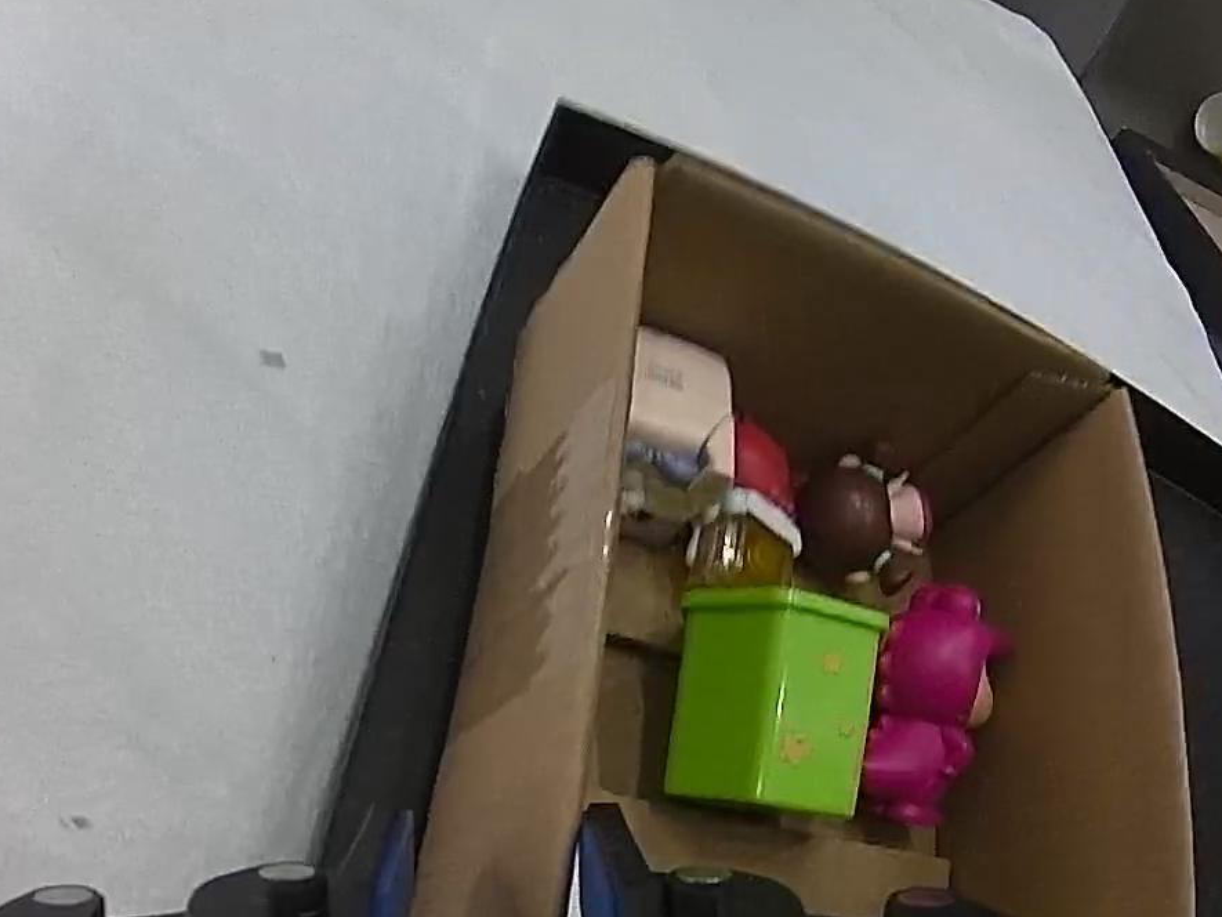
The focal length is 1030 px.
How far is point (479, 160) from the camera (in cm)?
34.2
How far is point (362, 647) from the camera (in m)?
0.246
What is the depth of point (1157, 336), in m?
0.462
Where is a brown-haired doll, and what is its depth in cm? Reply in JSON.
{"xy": [854, 510], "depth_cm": 27.4}
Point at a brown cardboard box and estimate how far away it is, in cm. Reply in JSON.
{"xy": [1068, 655], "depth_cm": 23.9}
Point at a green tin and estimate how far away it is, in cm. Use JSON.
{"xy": [771, 698], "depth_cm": 21.8}
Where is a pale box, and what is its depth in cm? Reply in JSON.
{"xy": [674, 385], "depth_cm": 24.7}
